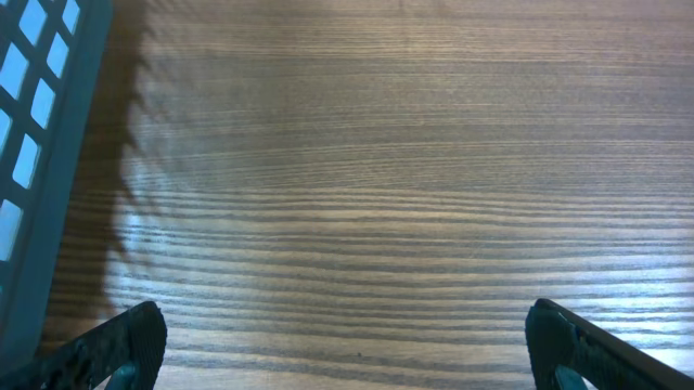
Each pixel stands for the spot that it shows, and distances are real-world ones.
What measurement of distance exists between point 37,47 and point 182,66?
0.321 feet

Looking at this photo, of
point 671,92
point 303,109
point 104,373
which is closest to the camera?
point 104,373

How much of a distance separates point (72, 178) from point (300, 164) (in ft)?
0.478

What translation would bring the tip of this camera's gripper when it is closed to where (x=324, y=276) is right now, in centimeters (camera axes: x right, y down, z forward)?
(-1.3, 1.4, 11.4)

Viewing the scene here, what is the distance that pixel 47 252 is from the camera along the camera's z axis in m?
0.195

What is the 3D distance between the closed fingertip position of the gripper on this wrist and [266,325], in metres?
0.117

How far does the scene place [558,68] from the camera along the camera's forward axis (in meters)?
0.292

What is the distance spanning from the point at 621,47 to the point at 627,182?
0.143 meters

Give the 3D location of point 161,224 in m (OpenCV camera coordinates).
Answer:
(-0.117, 0.018, 0.219)

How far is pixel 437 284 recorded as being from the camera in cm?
21.0

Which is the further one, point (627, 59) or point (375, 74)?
point (627, 59)

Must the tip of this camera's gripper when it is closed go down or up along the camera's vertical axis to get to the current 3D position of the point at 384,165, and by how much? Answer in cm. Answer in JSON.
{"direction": "up", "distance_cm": 5.5}

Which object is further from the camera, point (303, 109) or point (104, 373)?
point (303, 109)

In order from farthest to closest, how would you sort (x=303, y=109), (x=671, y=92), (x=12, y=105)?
1. (x=671, y=92)
2. (x=303, y=109)
3. (x=12, y=105)

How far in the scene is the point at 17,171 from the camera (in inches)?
6.75

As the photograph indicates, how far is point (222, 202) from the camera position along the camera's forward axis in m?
0.227

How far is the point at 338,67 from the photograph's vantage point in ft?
0.925

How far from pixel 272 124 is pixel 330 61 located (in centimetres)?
7.6

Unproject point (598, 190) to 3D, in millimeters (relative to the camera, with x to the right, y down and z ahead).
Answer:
(172, -4, 242)

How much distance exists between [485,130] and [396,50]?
0.101m

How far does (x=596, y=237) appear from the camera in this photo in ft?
0.742

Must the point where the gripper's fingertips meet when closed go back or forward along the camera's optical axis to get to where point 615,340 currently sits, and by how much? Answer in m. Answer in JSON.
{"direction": "back", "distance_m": 0.022}

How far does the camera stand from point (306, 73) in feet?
0.911

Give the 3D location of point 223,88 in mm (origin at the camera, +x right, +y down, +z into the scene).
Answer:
(-96, -82, 268)

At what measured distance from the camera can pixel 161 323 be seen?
3.67 inches

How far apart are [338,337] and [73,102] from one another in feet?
0.734

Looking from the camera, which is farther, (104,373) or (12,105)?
(12,105)
